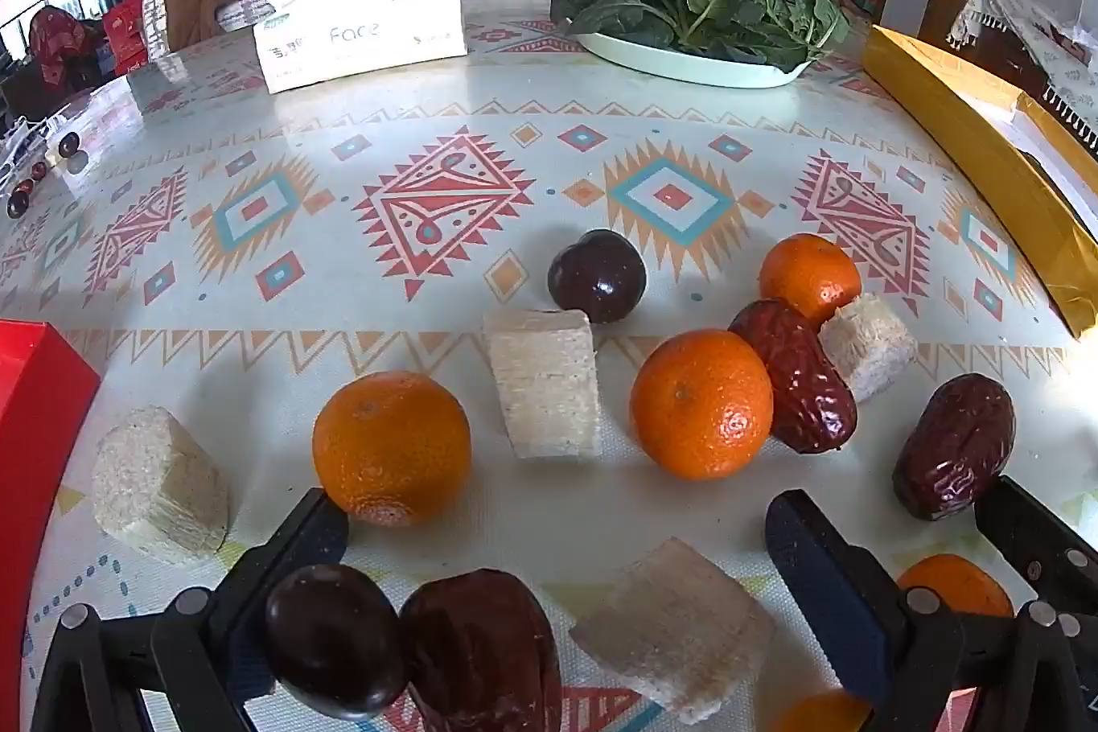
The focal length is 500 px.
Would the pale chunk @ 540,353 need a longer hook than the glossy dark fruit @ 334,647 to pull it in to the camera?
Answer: yes
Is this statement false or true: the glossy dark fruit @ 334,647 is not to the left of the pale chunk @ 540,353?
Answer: false
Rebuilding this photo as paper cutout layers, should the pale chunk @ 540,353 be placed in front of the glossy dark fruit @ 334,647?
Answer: no
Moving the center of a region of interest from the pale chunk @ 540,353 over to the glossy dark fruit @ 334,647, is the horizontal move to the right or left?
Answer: left
